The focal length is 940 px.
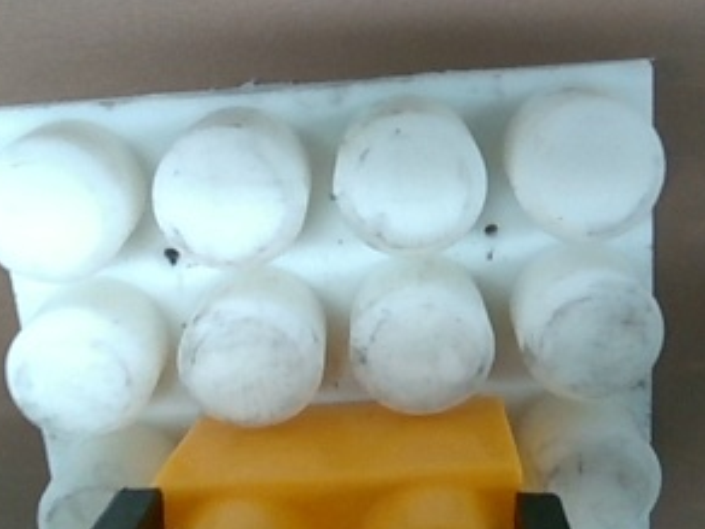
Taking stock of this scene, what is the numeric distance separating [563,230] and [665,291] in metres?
0.04

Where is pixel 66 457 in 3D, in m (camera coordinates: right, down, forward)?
(-0.058, 0.039, 0.197)

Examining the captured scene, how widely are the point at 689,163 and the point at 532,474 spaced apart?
0.230 feet

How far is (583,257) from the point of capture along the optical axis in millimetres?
178

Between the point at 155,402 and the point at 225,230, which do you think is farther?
the point at 155,402

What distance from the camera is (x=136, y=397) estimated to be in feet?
0.59

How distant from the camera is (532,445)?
187mm

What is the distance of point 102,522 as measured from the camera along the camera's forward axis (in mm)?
149

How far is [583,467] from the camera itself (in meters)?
0.18

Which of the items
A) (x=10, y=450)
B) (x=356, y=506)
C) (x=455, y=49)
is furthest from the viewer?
(x=10, y=450)

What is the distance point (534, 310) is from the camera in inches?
6.93

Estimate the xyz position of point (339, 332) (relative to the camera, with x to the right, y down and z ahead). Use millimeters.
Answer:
(-2, 13, 188)

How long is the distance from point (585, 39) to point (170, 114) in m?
0.08

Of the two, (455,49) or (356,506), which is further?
(455,49)

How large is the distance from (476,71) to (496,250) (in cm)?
3.5

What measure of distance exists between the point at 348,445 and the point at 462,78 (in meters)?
0.07

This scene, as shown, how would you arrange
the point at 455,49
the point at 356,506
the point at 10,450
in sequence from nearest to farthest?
the point at 356,506
the point at 455,49
the point at 10,450

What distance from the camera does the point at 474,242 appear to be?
18.3cm

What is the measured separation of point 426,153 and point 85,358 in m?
0.07

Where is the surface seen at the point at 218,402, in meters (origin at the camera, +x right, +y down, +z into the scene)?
(-0.025, 0.025, 0.179)

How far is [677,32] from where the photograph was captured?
17.7 cm

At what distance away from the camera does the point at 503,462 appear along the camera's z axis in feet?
0.53

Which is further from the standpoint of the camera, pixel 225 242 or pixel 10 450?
pixel 10 450
